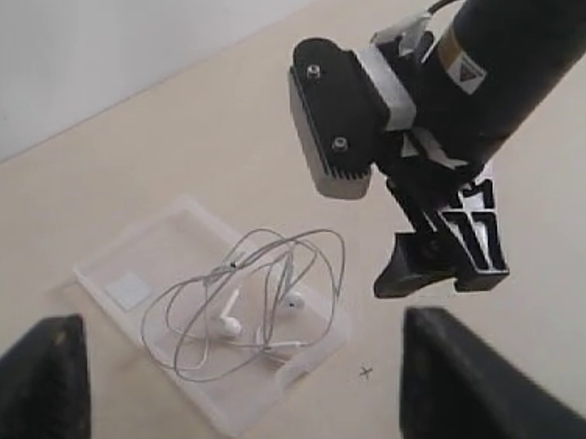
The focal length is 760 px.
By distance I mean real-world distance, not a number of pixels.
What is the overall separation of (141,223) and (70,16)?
0.198 metres

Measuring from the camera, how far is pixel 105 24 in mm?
679

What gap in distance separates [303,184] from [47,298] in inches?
8.75

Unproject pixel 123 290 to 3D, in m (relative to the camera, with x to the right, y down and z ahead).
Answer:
(-0.126, 0.053, 0.568)

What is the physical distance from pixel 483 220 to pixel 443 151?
45 millimetres

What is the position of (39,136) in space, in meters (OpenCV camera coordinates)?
(-0.236, -0.077, 0.698)

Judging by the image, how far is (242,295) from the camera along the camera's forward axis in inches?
21.97

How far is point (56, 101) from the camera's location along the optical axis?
0.689 metres

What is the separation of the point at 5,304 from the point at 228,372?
18.5 cm

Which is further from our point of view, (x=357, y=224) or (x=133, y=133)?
(x=133, y=133)

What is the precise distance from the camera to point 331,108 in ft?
1.235

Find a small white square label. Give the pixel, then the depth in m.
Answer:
(128, 285), 0.572 m

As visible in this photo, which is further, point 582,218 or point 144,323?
point 582,218

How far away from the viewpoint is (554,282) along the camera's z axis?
551mm

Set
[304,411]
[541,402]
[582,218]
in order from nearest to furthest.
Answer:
[541,402] < [304,411] < [582,218]

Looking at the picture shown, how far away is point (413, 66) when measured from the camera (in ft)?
1.226

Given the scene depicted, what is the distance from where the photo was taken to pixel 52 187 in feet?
2.157

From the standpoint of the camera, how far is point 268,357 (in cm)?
51.9
